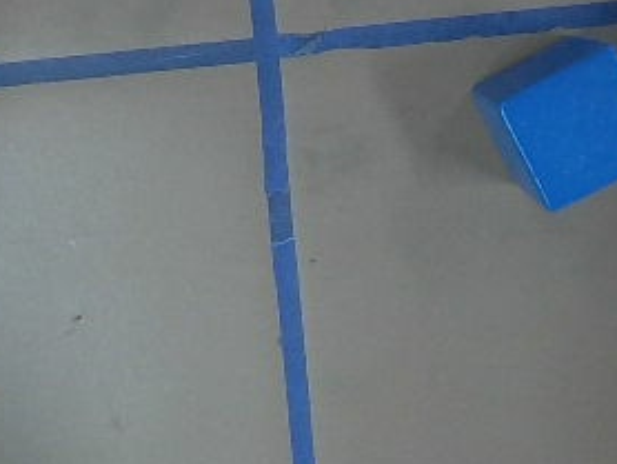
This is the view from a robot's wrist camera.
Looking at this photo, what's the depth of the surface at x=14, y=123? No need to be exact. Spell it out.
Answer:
forty-three centimetres
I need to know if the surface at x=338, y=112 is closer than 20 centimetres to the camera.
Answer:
no
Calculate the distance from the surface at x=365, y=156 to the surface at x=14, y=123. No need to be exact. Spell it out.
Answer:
fifteen centimetres
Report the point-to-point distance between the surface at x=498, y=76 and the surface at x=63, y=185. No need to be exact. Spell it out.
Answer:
nineteen centimetres
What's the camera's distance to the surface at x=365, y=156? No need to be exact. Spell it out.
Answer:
forty-four centimetres
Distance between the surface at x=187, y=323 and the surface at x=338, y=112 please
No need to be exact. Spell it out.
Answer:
eleven centimetres
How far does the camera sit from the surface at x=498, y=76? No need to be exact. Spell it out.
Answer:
forty-three centimetres
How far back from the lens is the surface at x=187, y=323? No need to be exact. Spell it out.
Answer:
forty-six centimetres
